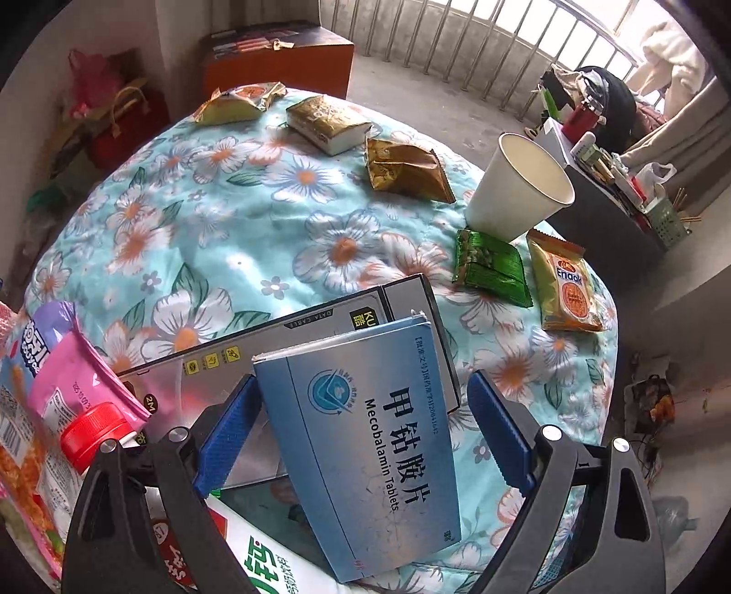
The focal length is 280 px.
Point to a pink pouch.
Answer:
[77, 389]

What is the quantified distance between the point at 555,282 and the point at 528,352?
0.08 m

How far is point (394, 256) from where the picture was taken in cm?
20.2

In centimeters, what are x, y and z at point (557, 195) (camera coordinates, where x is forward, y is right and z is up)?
(16.9, 15.2, 8.3)

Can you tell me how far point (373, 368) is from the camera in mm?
99

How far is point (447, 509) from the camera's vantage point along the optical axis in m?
0.10

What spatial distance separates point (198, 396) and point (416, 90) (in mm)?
1809

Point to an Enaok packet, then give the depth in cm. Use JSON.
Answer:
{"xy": [569, 285], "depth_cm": 21.2}

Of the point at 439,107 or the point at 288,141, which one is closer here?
the point at 288,141

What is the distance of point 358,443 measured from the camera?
0.10 meters

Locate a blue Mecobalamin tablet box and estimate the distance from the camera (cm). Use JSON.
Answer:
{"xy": [365, 448], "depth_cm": 9.6}

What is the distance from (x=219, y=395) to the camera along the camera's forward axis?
12.3 cm

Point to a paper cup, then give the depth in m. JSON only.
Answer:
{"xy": [521, 187], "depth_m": 0.160}

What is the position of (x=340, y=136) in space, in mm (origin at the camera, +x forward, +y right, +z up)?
(224, -20, 150)

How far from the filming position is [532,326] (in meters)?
0.19

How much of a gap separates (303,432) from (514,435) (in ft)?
0.24

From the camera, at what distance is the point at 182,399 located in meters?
0.12

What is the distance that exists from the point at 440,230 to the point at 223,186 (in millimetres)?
185

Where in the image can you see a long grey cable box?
(292,338)

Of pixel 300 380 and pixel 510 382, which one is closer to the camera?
pixel 300 380

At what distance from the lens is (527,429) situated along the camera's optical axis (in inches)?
2.79

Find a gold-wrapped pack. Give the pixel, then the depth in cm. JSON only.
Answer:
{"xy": [327, 121], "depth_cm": 22.3}

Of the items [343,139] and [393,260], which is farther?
[343,139]
